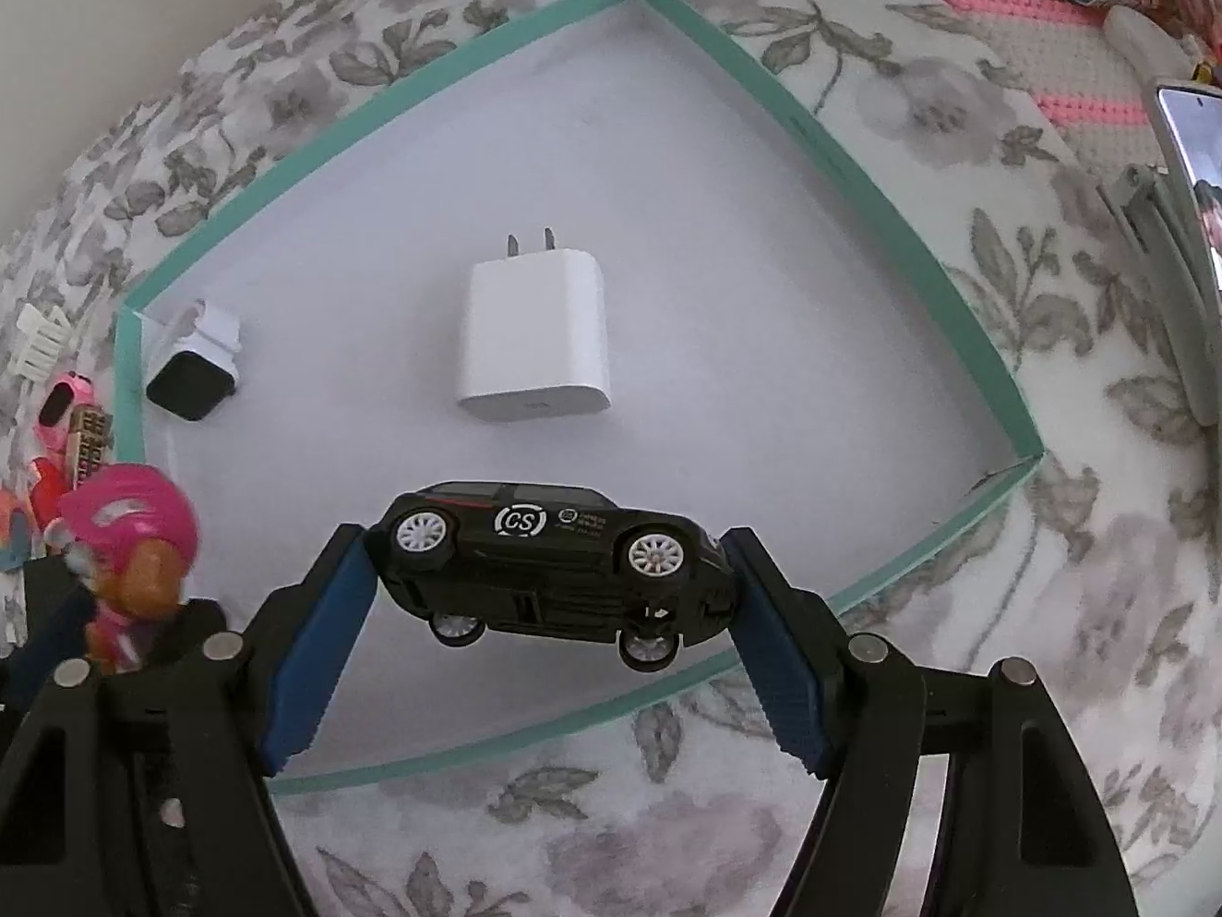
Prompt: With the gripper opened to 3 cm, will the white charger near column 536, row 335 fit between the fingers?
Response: No.

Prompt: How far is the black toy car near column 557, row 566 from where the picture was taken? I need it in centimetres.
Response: 9.6 cm.

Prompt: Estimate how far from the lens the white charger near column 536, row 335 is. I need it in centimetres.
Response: 15.3 cm.

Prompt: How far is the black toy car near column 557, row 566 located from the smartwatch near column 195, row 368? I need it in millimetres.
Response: 179 mm.

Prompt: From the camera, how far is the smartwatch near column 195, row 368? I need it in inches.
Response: 7.8 in.

